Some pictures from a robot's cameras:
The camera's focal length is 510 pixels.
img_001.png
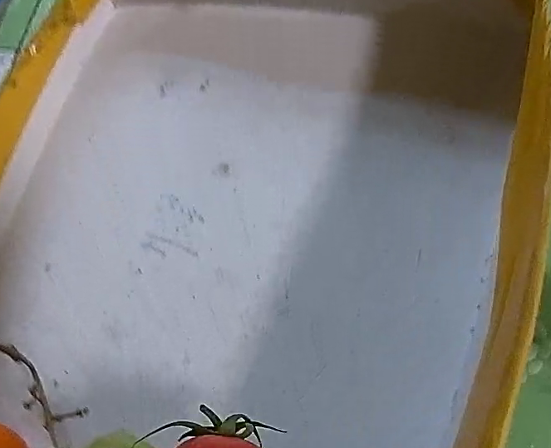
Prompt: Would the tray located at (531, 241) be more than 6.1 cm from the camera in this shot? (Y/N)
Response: Y.

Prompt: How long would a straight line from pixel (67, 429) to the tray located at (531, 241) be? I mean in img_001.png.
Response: 15.4 cm.

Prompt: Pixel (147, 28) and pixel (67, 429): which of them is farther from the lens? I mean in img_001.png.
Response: Pixel (147, 28).

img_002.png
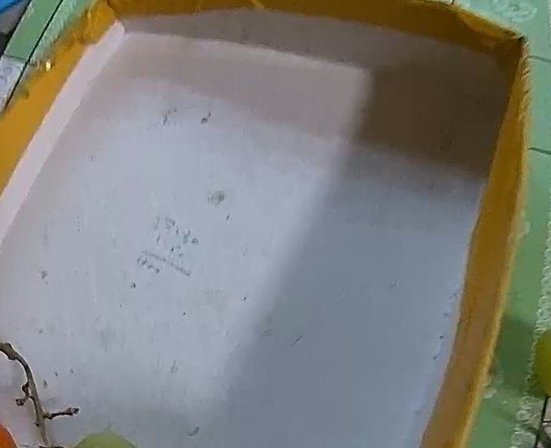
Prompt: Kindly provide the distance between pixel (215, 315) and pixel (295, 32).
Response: 12.3 cm.

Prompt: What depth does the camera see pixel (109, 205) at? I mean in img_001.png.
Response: 18.5 cm.

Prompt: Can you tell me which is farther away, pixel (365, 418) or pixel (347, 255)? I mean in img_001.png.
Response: Pixel (347, 255).

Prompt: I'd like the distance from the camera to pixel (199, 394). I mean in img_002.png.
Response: 16.1 cm.

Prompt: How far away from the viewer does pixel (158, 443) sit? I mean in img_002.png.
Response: 15.5 cm.

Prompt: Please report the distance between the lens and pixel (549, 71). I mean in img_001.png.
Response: 11.9 cm.

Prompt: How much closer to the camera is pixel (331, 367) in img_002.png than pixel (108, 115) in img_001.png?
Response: 4.3 cm.

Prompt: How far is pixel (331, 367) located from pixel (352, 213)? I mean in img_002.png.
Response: 5.6 cm.

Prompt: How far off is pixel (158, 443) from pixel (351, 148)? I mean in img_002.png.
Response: 12.9 cm.

